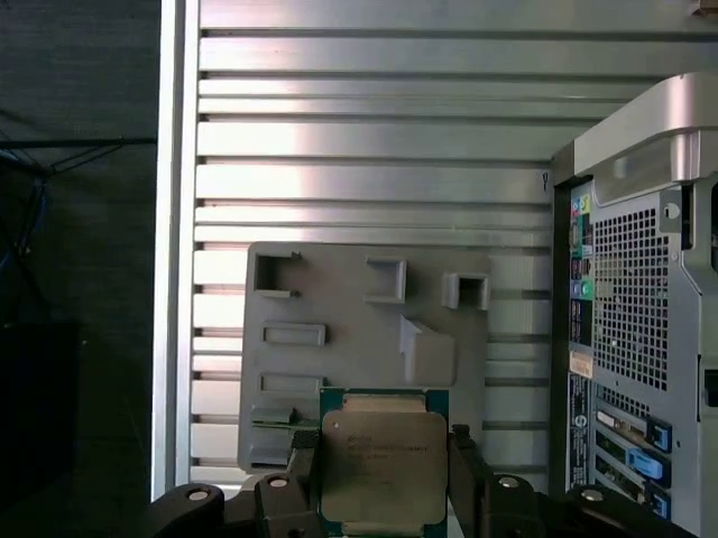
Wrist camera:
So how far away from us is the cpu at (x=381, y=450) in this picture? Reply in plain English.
I'd estimate 15.2 centimeters.

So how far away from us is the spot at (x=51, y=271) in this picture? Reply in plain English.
I'd estimate 128.0 centimeters.

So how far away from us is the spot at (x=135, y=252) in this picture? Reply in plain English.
I'd estimate 127.9 centimeters.

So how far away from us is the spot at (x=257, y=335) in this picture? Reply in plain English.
I'd estimate 40.0 centimeters.

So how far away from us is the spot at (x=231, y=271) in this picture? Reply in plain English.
I'd estimate 41.1 centimeters.

